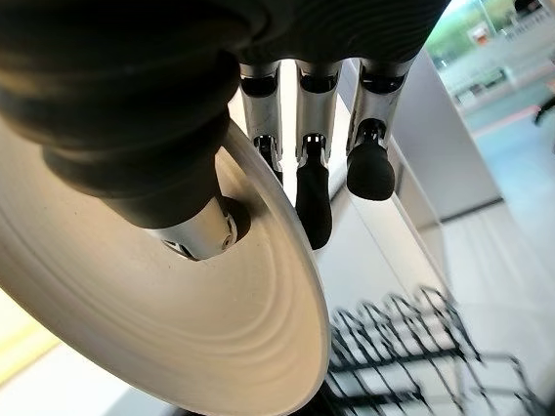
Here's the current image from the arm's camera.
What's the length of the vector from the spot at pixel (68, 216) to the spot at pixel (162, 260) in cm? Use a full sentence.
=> Measured in 3D, the distance from the spot at pixel (68, 216) to the spot at pixel (162, 260) is 7.6 centimetres.
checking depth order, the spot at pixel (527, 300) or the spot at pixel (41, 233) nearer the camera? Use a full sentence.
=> In the depth comparison of the spot at pixel (527, 300) and the spot at pixel (41, 233), the closer one is the spot at pixel (41, 233).
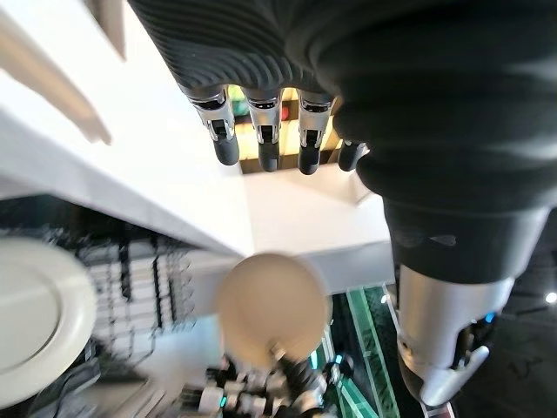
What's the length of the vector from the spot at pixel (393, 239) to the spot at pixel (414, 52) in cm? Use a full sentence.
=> Measured in 3D, the distance from the spot at pixel (393, 239) to the spot at pixel (414, 52) is 5.4 centimetres.
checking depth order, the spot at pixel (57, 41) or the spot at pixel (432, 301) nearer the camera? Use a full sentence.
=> In the depth comparison of the spot at pixel (57, 41) and the spot at pixel (432, 301), the closer one is the spot at pixel (432, 301).
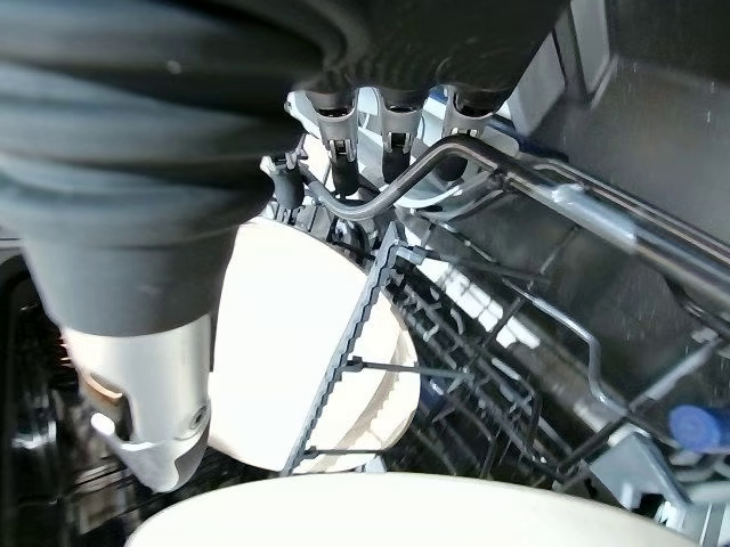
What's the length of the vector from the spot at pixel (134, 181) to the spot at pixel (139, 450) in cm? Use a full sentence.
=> Measured in 3D, the distance from the spot at pixel (134, 181) to the spot at pixel (139, 450) is 14.5 centimetres.
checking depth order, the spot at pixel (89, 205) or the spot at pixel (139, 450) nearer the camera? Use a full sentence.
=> In the depth comparison of the spot at pixel (89, 205) and the spot at pixel (139, 450), the closer one is the spot at pixel (89, 205).
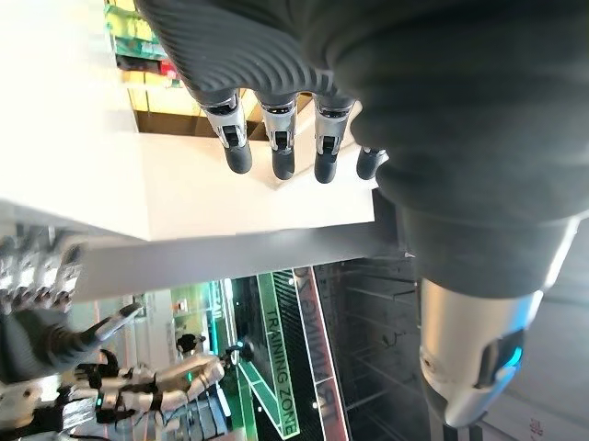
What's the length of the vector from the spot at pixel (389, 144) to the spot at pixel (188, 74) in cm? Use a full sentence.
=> Measured in 3D, the distance from the spot at pixel (389, 144) to the spot at pixel (188, 74) is 7.4 centimetres.
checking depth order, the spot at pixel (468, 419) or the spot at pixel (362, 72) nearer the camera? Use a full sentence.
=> In the depth comparison of the spot at pixel (468, 419) and the spot at pixel (362, 72), the closer one is the spot at pixel (362, 72).
